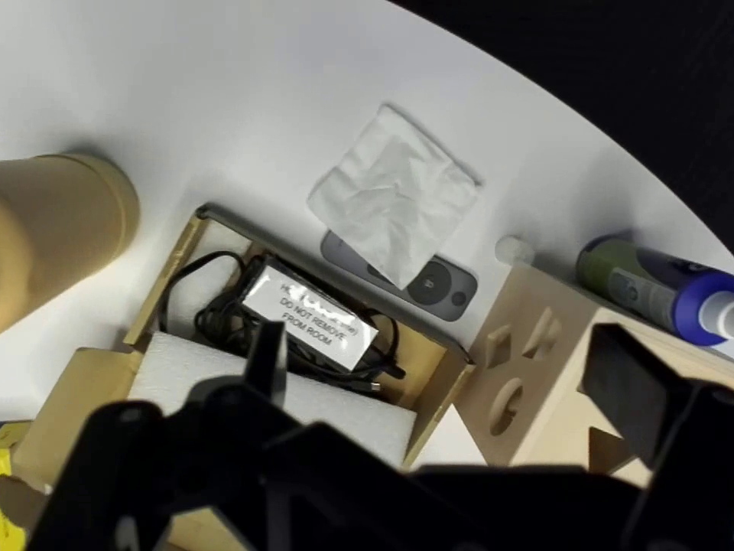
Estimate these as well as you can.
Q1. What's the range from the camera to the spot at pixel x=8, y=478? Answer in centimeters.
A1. 39.2 cm

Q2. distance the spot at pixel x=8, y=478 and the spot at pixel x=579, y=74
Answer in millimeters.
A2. 1321 mm

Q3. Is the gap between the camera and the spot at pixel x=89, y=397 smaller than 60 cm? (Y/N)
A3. Y

